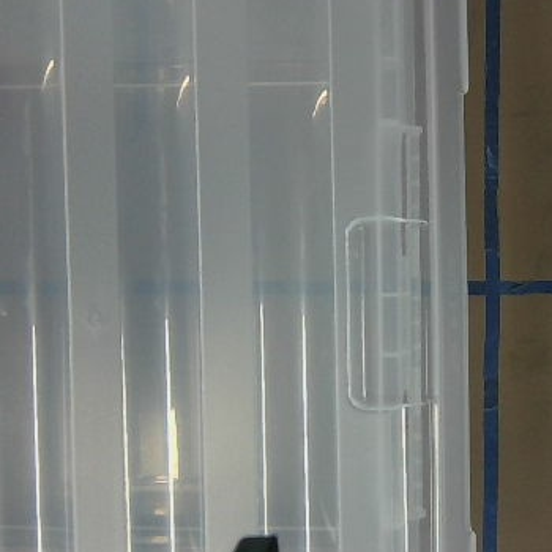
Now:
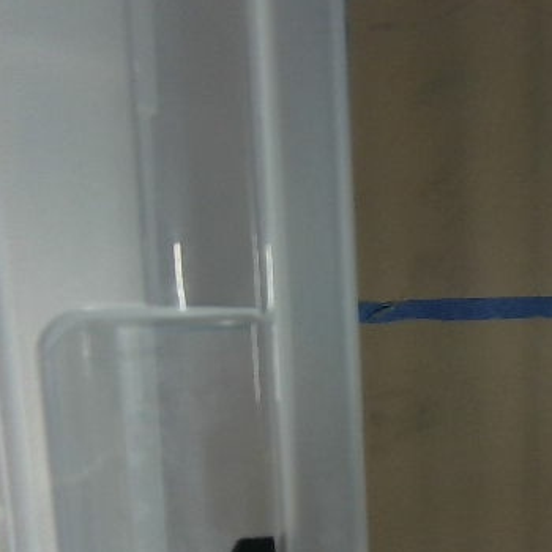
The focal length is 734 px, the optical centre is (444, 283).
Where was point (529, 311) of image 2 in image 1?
out of view
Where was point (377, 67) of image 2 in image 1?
[517, 138]
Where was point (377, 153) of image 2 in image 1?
[516, 190]
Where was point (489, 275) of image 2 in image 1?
out of view
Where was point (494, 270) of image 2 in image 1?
out of view
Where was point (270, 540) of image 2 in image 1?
on the gripper
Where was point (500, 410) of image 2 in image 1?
out of view
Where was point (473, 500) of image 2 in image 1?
out of view
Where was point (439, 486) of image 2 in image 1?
out of view
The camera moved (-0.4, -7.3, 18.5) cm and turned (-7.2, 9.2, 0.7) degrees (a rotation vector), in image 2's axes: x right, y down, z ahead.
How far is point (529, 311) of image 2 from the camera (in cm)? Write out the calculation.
Match in image 1: out of view, so can't triangulate
Depth ≈ 32.8 cm
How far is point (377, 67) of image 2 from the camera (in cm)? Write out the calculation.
Match in image 1: (517, 138)
Lens distortion: small
With the camera's turn undone = (517, 138) rotated by (7.2, -9.2, -0.7) degrees = (397, 39)
Disparity in y = 39 - 67 = -28 px
Pixels from centre = 39 - 283 = -244 px
Depth = (focal length · move down - pixels from centre · move ahead) / disparity = (734 · (-7.3) - (-244) · 18.5) / (-28) = (-5358.2 - (-4514)) / (-28) = -844.2 / (-28) = 30.2 cm
